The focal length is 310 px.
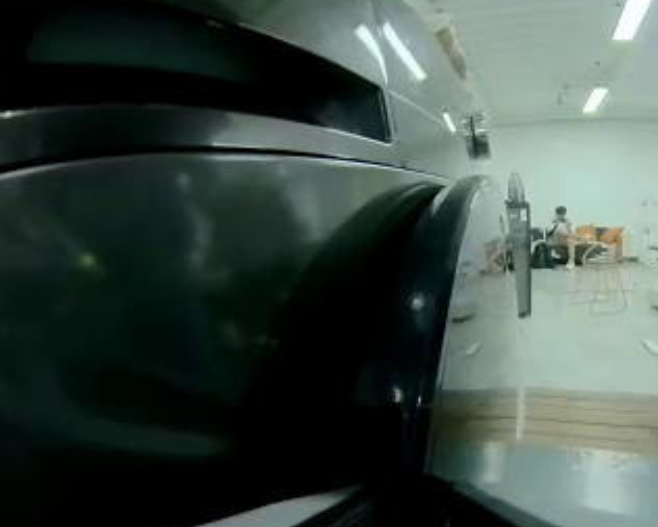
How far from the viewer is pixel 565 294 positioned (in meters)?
2.955

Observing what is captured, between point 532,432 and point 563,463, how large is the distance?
0.215 metres

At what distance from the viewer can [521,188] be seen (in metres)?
3.030

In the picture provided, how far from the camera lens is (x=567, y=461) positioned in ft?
2.538

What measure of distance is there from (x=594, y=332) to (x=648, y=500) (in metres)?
1.882

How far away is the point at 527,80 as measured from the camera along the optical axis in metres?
3.618

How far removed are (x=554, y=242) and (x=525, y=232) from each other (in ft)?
10.268

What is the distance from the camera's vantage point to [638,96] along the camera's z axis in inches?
125.19

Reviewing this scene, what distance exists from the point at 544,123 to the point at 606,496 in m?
5.901

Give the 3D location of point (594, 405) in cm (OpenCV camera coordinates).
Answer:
(124.9, 63.2, 104.5)

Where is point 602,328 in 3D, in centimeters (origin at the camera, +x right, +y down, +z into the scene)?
(229.0, 44.7, 198.5)

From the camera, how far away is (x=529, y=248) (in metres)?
2.497

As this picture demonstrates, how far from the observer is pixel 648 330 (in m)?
1.753

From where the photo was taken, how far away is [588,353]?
1657 mm

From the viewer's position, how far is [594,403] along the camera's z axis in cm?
106.1

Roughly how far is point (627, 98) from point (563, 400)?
16.942 feet

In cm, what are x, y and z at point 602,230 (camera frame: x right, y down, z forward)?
(453.9, -82.0, 417.1)

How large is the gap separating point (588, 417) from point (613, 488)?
0.464 metres
